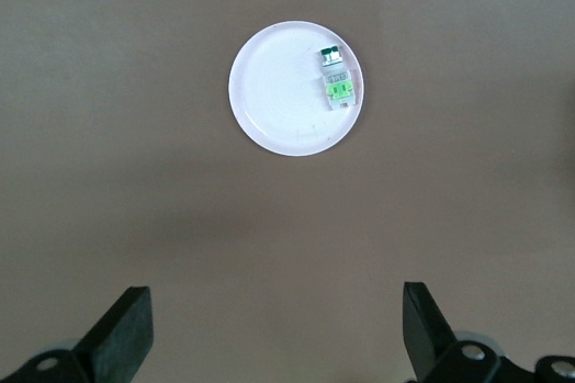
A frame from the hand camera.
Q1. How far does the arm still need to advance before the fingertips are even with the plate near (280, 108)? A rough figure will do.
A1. about 44 centimetres

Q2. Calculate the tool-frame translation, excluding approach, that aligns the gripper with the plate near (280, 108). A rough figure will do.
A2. 3 centimetres left, 6 centimetres up

